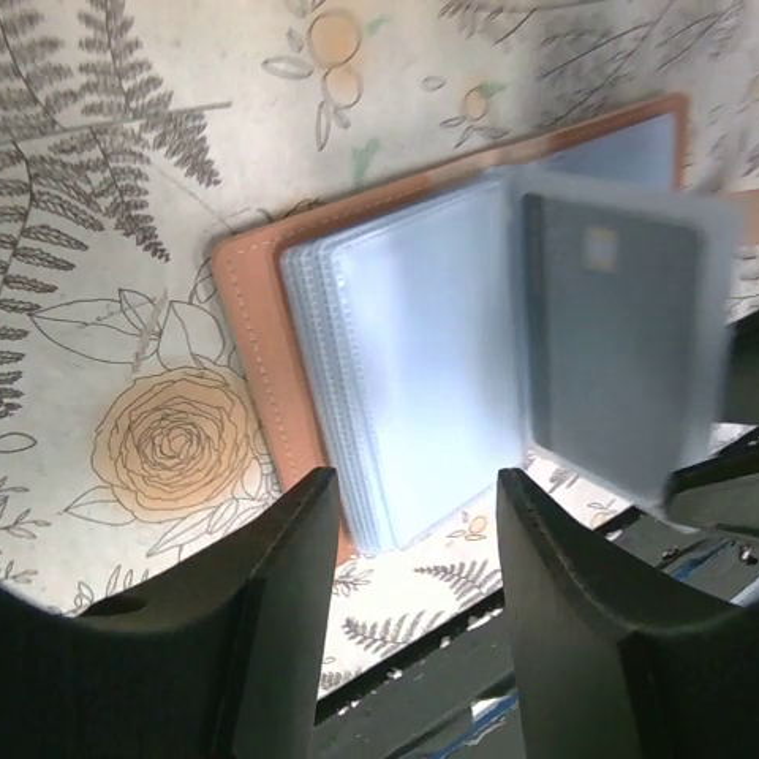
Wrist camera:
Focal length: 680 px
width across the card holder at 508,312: 9.8 centimetres
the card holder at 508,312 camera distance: 19.0 centimetres
